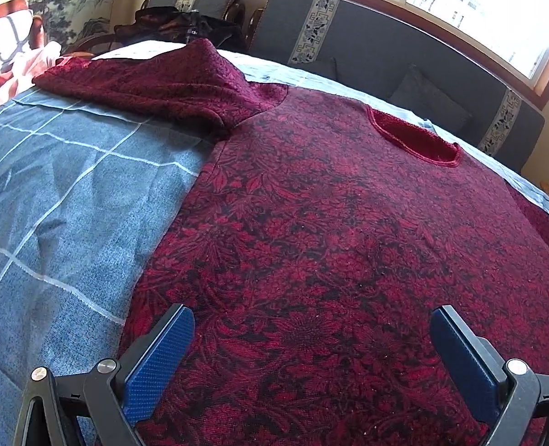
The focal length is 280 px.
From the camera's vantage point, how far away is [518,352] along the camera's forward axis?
0.123m

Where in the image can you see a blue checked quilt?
(37, 212)

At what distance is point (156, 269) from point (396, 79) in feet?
4.294

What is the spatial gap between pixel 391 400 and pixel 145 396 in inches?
3.96

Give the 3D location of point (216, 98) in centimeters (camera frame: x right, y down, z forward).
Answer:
(-6.1, -12.4, 26.0)

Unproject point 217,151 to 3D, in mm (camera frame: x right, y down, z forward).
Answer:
(-47, -56, 217)

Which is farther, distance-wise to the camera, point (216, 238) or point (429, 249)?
point (429, 249)

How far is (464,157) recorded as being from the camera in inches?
14.17

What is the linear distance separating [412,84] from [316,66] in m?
0.451

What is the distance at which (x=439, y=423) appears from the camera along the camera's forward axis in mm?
89

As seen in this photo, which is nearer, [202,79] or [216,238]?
[216,238]

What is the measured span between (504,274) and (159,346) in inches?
10.42

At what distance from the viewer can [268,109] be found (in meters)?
0.275

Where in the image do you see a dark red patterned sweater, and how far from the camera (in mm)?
(355, 257), 151 mm

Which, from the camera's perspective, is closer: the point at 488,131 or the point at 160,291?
the point at 160,291

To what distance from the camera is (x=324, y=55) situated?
113.4 centimetres

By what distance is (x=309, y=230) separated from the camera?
165 millimetres

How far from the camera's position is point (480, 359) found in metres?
0.060

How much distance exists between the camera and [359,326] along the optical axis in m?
0.123

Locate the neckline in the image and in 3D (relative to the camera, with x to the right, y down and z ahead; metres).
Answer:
[414,139], at (0.195, -0.120, 0.350)
